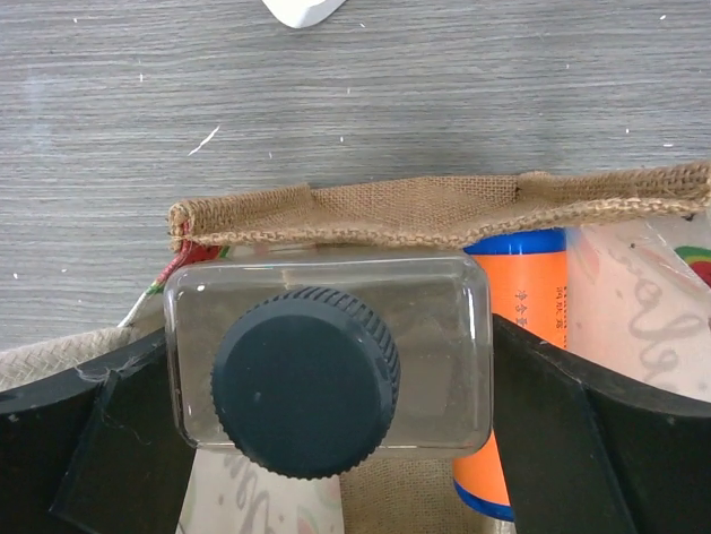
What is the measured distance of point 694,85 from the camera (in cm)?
22.4

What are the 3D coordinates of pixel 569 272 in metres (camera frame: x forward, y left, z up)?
(0.200, -0.097, -0.002)

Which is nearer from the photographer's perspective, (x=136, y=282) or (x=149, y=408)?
(x=149, y=408)

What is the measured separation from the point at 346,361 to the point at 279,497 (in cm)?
16.8

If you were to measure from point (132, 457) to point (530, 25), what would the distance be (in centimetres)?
25.9

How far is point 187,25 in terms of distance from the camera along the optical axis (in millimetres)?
260

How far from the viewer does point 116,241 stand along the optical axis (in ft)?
0.911

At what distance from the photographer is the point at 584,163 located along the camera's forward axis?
0.235 m

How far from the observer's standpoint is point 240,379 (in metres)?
0.077

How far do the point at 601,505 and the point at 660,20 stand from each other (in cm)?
24.9

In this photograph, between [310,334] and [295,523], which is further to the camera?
[295,523]

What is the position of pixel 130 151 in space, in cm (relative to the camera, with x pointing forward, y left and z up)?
(27.1, 13.8, 7.1)

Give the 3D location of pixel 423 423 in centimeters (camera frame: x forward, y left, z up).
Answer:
(9.5, -1.5, -3.4)

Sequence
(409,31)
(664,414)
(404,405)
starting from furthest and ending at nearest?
(409,31), (404,405), (664,414)

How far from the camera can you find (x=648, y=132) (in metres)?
0.229

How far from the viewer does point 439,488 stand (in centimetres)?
25.8

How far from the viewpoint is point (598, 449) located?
0.077 meters

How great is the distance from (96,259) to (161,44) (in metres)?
0.138

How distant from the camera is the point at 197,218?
0.113 m

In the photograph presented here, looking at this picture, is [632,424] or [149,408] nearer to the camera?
[632,424]

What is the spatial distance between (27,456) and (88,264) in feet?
0.837

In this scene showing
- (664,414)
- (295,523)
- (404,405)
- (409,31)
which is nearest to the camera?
(664,414)

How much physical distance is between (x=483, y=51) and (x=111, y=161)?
229mm
